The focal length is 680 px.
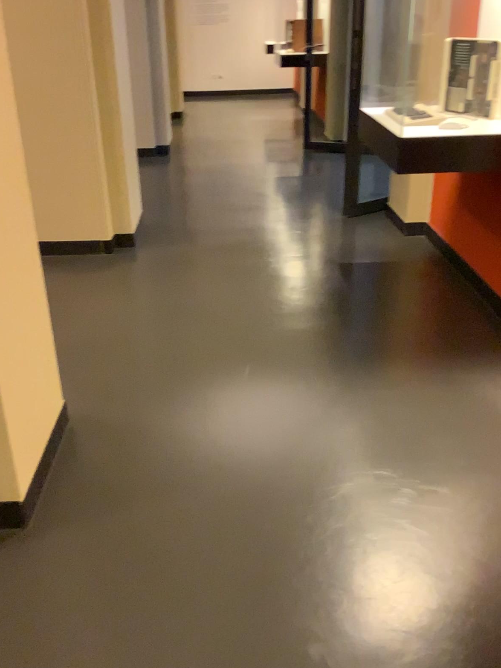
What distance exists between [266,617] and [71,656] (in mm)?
475

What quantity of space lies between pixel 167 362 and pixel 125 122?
6.69 feet

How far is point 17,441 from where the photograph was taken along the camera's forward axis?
197 cm

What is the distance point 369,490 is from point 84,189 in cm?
282

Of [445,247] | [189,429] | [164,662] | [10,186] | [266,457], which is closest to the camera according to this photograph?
[164,662]

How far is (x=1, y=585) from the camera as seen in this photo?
180 centimetres

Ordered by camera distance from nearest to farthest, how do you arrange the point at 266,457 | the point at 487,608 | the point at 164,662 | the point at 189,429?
1. the point at 164,662
2. the point at 487,608
3. the point at 266,457
4. the point at 189,429

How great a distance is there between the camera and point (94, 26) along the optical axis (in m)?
3.83

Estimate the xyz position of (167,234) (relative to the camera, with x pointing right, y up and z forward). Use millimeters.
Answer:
(-572, 689, 4637)

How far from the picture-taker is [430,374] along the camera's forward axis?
2.80 meters

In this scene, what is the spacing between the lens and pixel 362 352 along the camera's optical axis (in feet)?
9.81

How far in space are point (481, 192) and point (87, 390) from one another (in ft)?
7.27

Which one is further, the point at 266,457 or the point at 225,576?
the point at 266,457

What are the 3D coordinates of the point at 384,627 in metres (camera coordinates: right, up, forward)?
(0.33, -0.71, 1.66)

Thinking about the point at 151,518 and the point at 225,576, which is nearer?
the point at 225,576

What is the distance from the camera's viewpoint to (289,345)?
121 inches

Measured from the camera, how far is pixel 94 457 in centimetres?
232

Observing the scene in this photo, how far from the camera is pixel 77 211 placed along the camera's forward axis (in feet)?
13.8

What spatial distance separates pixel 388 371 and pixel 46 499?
1.46 meters

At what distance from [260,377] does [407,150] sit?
1140 millimetres

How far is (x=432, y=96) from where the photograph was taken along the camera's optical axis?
12.9 feet

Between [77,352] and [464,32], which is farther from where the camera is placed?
[464,32]

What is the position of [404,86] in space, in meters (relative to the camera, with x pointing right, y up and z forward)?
(1.02, 1.63, 4.47)
